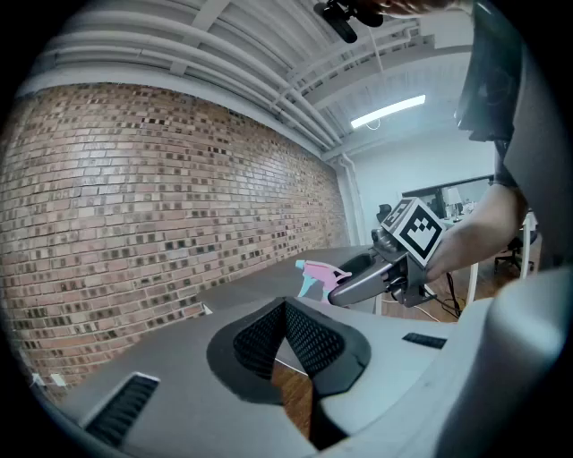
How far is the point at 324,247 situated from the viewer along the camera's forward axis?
2005mm

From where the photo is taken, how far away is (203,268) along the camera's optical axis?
2.505ft

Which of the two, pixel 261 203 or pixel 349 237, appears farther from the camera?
pixel 349 237

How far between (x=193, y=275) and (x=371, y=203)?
3.435 m

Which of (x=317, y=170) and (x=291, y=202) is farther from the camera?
(x=317, y=170)

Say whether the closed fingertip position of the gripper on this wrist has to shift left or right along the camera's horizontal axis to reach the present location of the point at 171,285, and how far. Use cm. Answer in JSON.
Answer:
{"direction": "left", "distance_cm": 66.2}

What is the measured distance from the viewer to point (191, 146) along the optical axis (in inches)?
33.23

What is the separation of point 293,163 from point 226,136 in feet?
3.466

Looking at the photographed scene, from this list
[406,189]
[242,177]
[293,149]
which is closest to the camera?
[242,177]

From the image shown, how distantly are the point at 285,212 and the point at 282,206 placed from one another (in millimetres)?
77

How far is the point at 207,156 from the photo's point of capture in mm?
942

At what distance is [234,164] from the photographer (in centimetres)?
113.3

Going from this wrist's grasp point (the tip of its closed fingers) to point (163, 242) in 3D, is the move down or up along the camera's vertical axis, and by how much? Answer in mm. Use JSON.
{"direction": "down", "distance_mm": 50}

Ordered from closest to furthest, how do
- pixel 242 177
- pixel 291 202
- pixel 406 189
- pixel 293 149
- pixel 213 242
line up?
pixel 213 242, pixel 242 177, pixel 291 202, pixel 293 149, pixel 406 189

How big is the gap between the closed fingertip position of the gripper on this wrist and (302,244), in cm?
151.3

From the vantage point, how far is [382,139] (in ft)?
7.225

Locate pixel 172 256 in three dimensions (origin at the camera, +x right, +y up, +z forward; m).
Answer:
(-0.665, -0.183, 0.643)

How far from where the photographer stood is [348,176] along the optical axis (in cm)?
293.5

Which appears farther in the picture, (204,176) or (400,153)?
(400,153)

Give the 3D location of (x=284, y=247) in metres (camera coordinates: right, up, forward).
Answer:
(-0.020, -0.227, 1.360)

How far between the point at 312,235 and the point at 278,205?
66.5 centimetres

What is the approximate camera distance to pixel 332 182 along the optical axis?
3095 mm

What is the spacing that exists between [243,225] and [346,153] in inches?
114.56

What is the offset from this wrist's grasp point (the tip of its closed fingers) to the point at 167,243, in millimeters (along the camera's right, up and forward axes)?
(-701, -57, 529)

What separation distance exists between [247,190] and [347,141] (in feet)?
8.581

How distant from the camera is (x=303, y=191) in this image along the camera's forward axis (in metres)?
1.935

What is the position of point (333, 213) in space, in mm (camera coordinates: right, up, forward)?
(950, 237, 2626)
